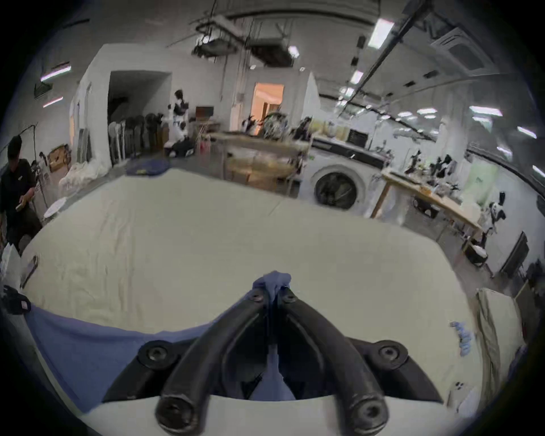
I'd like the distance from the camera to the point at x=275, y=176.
Around 1.44 m.

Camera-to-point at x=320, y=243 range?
It's about 0.52 m away.

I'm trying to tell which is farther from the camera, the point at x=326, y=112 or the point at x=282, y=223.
The point at x=326, y=112, it's more distant.

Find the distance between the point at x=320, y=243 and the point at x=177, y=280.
I get 0.44 m.

